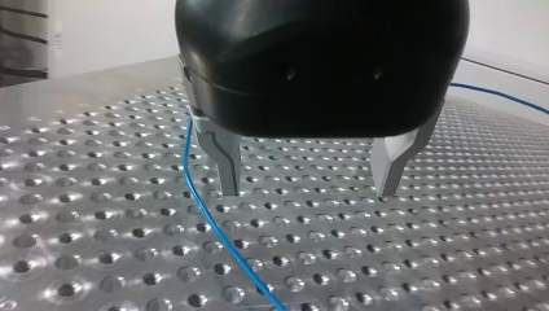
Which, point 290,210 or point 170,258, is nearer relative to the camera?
point 170,258

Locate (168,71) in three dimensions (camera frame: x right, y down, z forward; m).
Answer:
(-0.109, -0.095, 0.392)

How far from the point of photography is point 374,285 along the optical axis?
0.183 meters

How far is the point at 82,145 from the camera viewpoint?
8.92 inches

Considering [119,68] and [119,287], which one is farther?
[119,68]

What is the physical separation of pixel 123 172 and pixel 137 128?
60mm

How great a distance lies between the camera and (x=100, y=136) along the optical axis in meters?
0.241

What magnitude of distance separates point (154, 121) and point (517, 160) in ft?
1.224

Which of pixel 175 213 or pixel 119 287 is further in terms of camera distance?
pixel 175 213

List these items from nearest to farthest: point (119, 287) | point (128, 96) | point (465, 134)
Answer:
point (119, 287), point (128, 96), point (465, 134)

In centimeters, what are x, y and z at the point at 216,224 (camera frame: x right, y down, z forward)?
(-3.0, 2.8, 19.2)

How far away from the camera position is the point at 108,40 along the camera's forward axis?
1.402 meters

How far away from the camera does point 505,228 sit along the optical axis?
270 mm

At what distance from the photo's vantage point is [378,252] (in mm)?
210

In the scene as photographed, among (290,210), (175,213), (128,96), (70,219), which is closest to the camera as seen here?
(70,219)

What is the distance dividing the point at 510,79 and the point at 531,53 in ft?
0.382

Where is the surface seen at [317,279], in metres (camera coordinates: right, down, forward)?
(0.018, 0.050, 0.178)

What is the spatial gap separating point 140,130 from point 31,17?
1874 millimetres

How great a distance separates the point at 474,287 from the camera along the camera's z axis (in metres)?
0.201

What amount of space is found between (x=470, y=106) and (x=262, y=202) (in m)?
0.529

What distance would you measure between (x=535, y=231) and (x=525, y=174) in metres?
0.130

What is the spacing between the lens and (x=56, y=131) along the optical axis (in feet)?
0.765

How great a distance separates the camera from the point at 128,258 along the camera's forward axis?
0.159m
